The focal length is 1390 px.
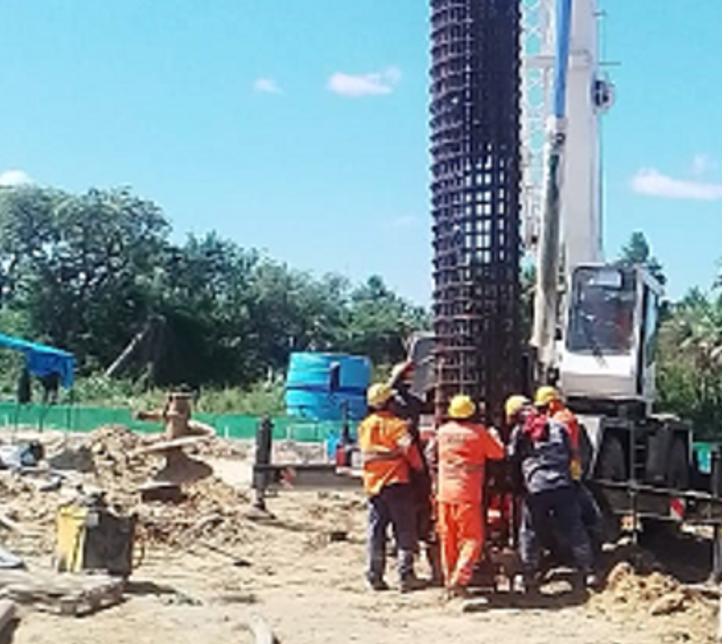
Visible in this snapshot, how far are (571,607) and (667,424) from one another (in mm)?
3418

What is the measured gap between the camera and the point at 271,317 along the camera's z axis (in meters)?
73.9

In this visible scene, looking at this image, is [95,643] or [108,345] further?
[108,345]

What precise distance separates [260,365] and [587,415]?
5861 cm

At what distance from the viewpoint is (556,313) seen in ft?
46.8

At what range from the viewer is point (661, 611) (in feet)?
33.9

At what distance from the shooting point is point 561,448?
36.5 ft

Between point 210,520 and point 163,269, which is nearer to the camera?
point 210,520

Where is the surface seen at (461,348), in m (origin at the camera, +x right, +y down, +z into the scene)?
(0.89, 0.24, 12.25)

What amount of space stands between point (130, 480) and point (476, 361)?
9.70 meters

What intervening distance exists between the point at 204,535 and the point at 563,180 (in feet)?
17.1

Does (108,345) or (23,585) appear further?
(108,345)

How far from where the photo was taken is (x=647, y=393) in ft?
46.4

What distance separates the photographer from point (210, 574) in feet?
40.0

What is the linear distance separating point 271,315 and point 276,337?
1.21 metres

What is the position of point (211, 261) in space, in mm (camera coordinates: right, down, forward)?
(-8097, -3285, 76048)

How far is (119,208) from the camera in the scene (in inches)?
2712

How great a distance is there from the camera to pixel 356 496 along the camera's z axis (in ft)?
68.4

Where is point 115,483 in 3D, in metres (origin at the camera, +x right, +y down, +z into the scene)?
(-3.46, 2.28, 19.94)

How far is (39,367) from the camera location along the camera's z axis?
2906cm

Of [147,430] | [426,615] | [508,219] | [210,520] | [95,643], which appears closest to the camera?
[95,643]

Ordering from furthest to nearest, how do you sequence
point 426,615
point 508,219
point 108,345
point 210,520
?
point 108,345 → point 210,520 → point 508,219 → point 426,615

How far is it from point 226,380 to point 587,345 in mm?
54444
